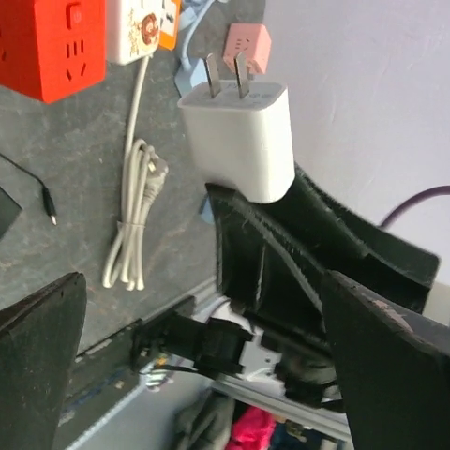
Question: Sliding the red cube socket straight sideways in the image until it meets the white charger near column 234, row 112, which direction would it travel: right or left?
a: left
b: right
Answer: b: right

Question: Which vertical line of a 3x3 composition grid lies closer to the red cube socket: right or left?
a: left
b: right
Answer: a: left

